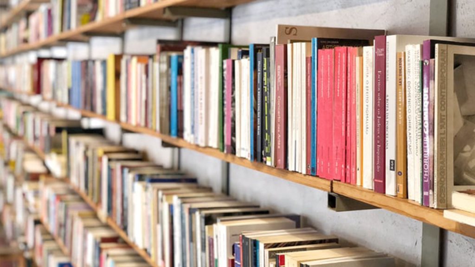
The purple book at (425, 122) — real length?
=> About 0.23 meters, I think.
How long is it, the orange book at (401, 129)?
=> About 0.21 meters, I think.
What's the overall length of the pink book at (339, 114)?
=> Around 0.21 meters long.
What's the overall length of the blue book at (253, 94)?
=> Best guess, 0.22 meters.
